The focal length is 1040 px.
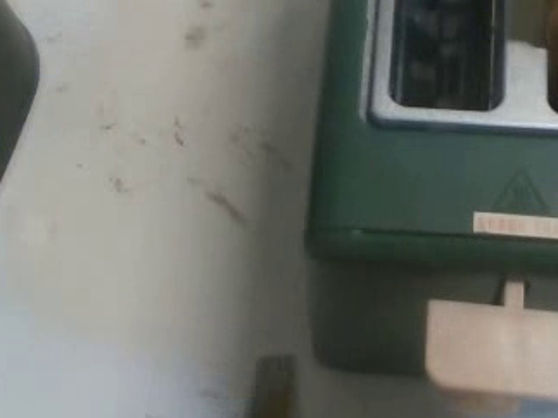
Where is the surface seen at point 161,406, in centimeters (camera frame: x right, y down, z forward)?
(-4.9, 8.3, 44.2)

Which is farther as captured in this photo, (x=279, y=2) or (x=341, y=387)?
(x=279, y=2)

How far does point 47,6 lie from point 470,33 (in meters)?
0.221

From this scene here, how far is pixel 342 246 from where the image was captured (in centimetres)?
30.1

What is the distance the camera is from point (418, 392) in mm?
437

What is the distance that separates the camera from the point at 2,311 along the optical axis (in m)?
0.462

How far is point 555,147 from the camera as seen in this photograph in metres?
0.304

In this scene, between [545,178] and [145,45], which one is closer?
[545,178]

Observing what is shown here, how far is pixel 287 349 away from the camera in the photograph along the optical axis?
44.8cm

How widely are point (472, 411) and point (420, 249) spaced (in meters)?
0.158

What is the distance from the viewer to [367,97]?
0.316 metres

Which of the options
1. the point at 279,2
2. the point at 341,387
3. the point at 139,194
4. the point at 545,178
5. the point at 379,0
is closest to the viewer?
the point at 545,178

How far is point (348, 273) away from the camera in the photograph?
0.310m

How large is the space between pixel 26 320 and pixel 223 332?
0.086 metres

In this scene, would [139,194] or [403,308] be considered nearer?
[403,308]

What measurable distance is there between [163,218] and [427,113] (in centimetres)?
19.3

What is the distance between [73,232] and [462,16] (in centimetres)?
19.6

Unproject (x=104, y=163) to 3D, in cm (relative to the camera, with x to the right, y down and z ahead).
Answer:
(-8.1, -2.1, 48.7)

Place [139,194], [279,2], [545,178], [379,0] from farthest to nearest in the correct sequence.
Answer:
[279,2] > [139,194] > [379,0] > [545,178]

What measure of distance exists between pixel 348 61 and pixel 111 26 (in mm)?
224

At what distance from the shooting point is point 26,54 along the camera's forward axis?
49.0 cm

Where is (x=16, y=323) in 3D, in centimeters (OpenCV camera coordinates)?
(-11.4, 5.0, 46.0)

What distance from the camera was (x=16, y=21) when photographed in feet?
1.592
